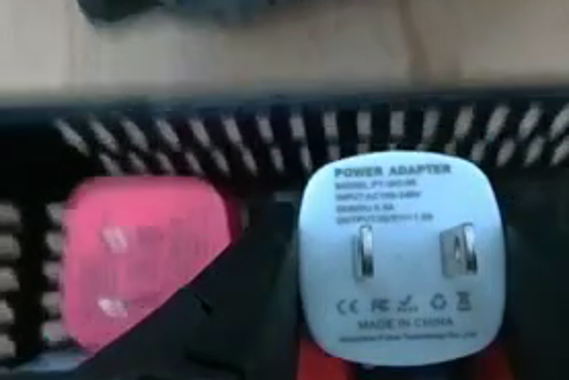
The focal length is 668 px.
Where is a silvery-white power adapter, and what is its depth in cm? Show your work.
Pixel: (401, 210)
Endpoints: (402, 152), (402, 366)
Apparent span = 366 − 152 = 214 px
Actual span ≈ 3.1 cm
Distance from the camera = focal length × actual span / apparent span = 668 × 3.1 / 214 = 9.7 cm
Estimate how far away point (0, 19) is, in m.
0.188
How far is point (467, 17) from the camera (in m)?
0.185
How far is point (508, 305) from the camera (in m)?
0.093
